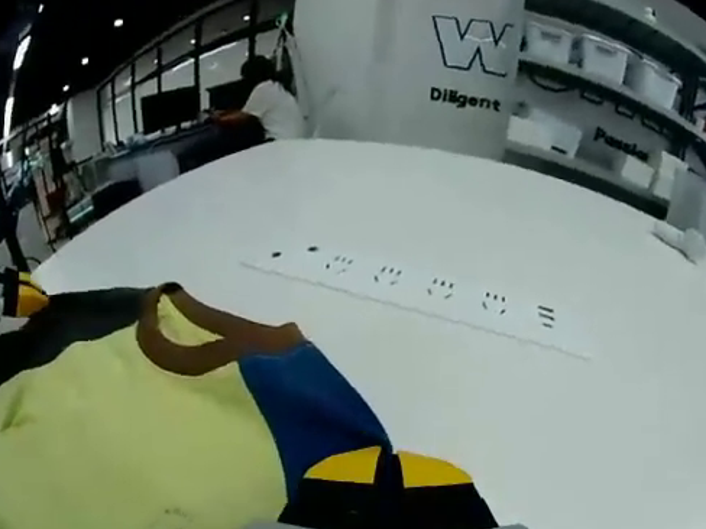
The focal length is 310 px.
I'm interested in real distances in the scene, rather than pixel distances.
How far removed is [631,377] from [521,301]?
108 millimetres

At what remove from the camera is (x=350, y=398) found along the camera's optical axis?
13.3 cm

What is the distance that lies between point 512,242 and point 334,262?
189 mm

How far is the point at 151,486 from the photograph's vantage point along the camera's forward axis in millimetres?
91

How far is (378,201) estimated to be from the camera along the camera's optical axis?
0.383m

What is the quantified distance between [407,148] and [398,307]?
2.012ft

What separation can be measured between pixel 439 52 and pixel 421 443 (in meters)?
2.485

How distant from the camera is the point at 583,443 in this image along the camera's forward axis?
10.6 centimetres

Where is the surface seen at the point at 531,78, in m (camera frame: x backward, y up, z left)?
(-1.637, 1.418, -1.213)

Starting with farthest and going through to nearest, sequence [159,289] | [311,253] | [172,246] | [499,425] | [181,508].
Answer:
[172,246]
[311,253]
[159,289]
[499,425]
[181,508]

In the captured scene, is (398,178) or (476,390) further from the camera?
(398,178)

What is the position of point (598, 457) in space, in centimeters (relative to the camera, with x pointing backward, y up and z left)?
(-9.6, -9.6, -12.7)

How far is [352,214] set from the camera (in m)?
0.346

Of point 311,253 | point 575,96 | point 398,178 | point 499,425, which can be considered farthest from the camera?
point 575,96

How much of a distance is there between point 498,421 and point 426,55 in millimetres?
2476

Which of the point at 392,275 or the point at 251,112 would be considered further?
the point at 251,112

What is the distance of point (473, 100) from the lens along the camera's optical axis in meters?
1.925

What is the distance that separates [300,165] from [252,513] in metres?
0.564

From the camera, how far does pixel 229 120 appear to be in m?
1.743

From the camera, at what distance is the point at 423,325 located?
0.625ft

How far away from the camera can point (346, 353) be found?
6.80 inches

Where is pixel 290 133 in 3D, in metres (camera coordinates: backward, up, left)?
(-1.837, 0.859, 0.417)

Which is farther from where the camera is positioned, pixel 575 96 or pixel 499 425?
pixel 575 96
